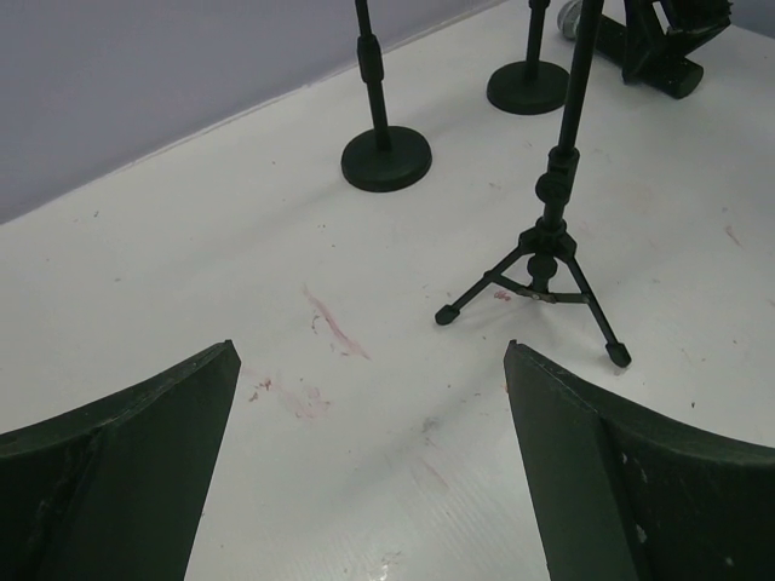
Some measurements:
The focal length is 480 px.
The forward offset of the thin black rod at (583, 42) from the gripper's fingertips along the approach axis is 7.0 in.
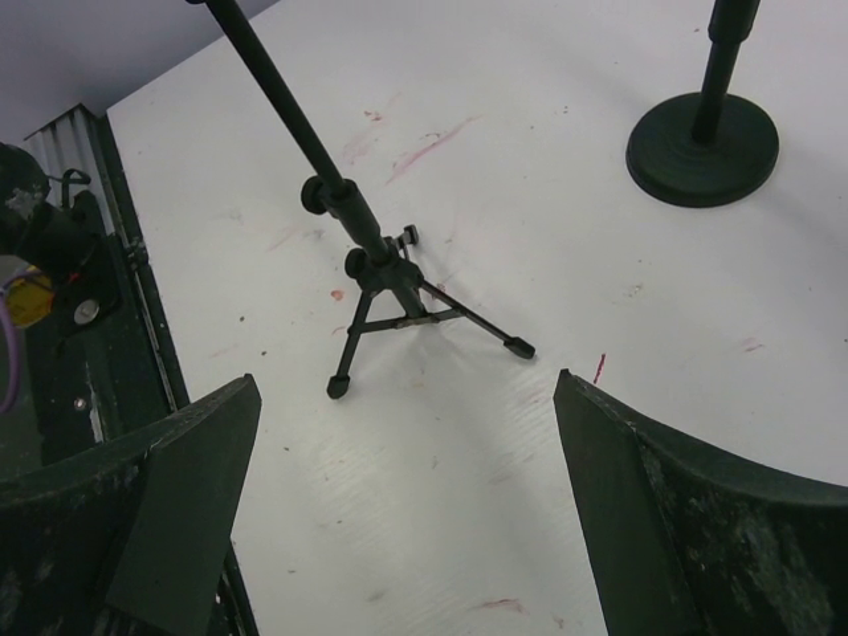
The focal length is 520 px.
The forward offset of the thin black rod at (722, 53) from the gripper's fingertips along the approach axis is 10.5 in.
